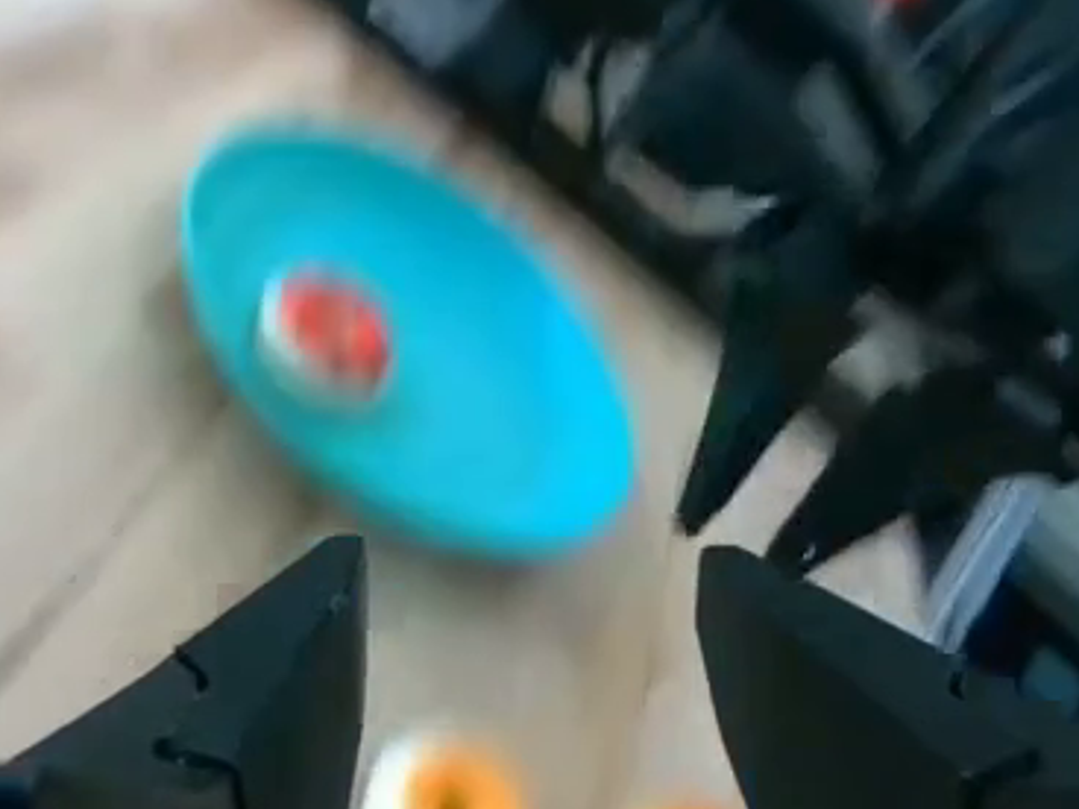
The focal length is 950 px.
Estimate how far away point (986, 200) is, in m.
0.206
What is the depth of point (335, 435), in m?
0.314
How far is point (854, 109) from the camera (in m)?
0.233
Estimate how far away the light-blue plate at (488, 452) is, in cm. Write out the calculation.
Real size ~ 19.3 cm
Edges: (223, 144), (580, 540)
Apparent size = sqrt((580 - 223)**2 + (540 - 144)**2) = 533 px
Depth = focal length * real size / apparent size = 950 * 19.3 / 533 = 34.4 cm
